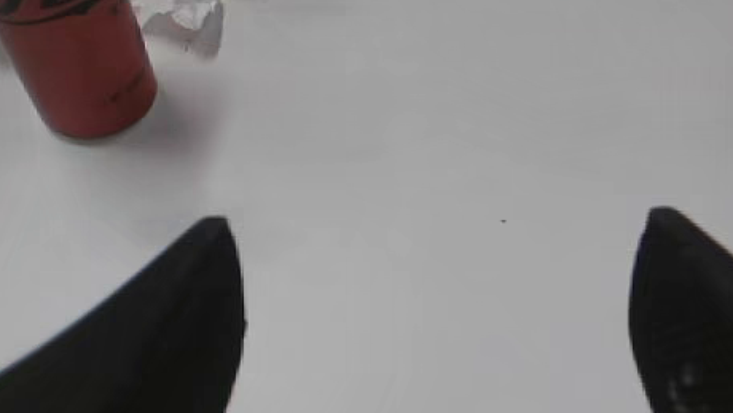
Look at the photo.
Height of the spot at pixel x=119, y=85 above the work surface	2.9 centimetres
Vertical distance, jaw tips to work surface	19.7 centimetres
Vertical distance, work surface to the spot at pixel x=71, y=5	8.2 centimetres
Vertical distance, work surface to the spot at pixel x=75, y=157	0.0 centimetres
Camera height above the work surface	30.6 centimetres
